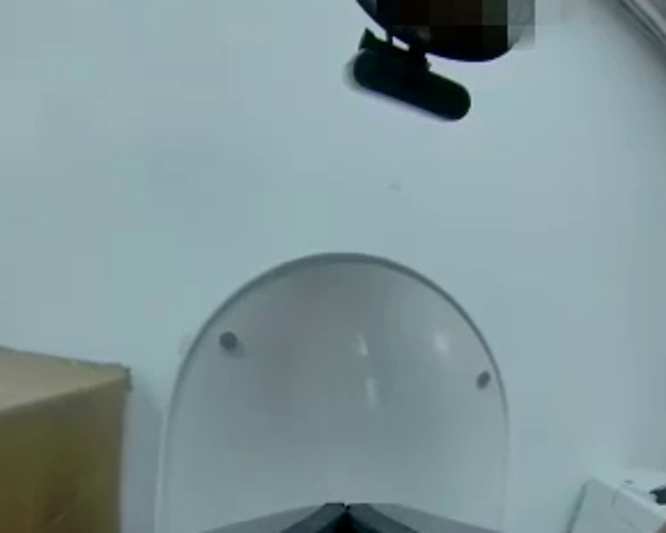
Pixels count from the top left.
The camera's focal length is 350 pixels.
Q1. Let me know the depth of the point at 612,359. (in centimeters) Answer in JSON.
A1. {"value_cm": 74.9}

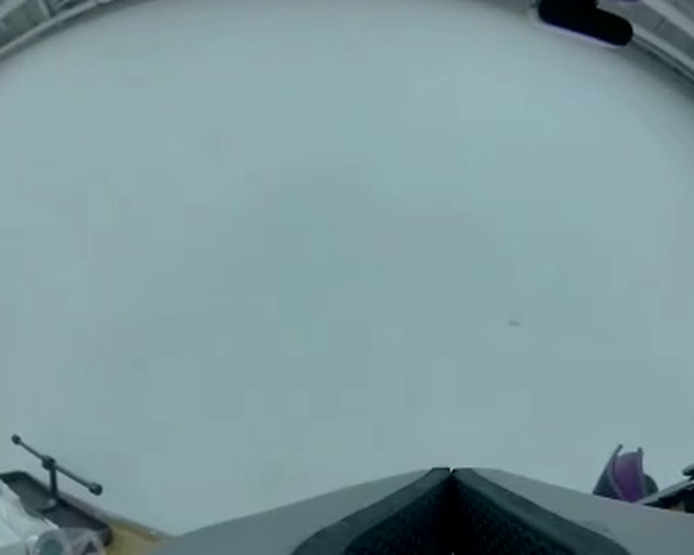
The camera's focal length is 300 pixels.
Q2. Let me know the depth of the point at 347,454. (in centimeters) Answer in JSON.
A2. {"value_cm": 39.3}

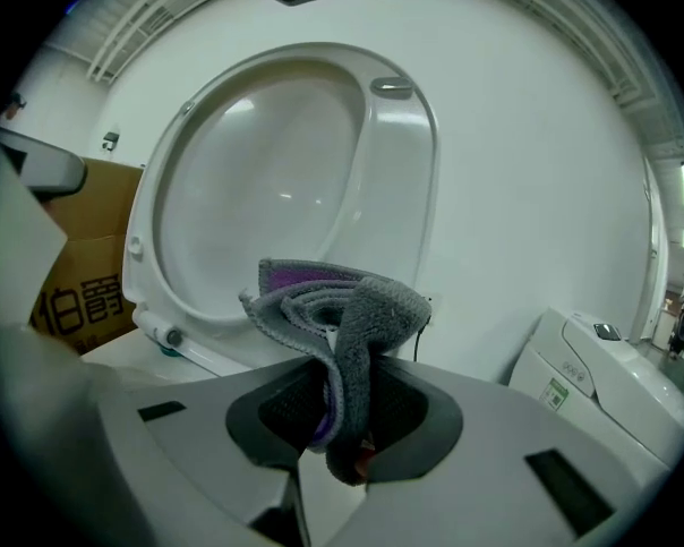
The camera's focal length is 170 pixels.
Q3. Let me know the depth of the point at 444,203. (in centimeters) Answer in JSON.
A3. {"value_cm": 11.2}

